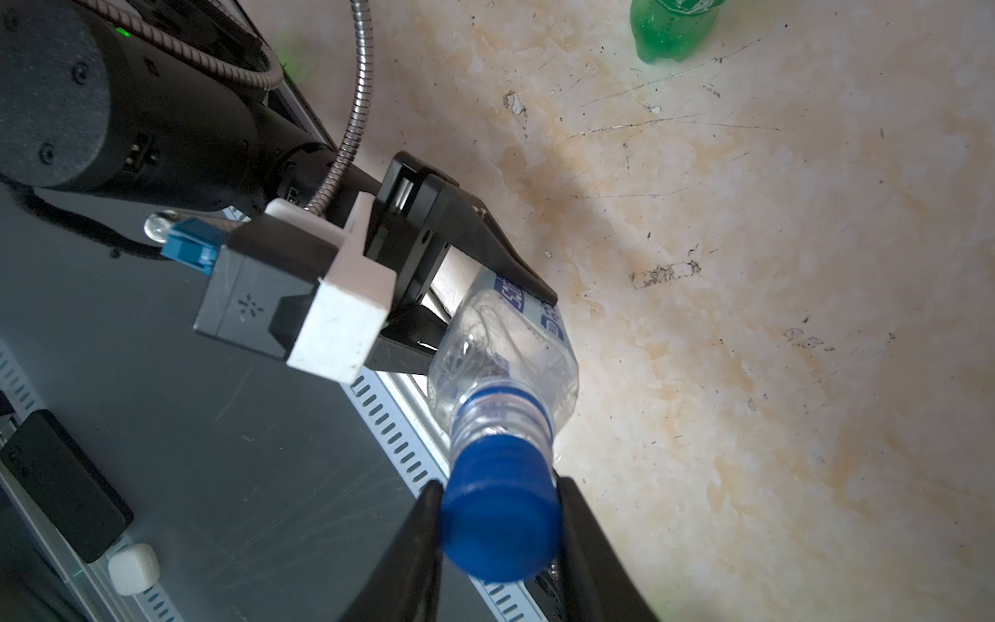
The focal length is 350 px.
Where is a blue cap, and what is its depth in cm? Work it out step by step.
Location: (499, 499)
Opposite edges: (441, 508), (560, 508)
Size in the image = 560 − 441 = 119 px
True size ≈ 2.6 cm
Depth = focal length × true size ÷ size in the image = 350 × 2.6 ÷ 119 = 7.6 cm
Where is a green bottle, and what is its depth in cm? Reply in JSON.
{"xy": [671, 24], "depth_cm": 23.9}
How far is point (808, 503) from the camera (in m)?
0.303
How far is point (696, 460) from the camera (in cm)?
31.3
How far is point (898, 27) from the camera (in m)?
0.266
